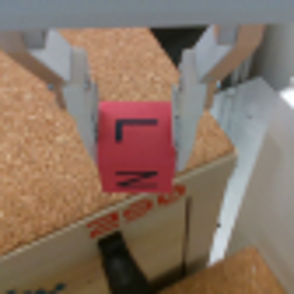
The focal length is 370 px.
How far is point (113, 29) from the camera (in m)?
0.361
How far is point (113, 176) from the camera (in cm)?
19.6
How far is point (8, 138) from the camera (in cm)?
29.1
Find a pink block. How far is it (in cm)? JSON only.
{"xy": [138, 152], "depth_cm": 18.5}
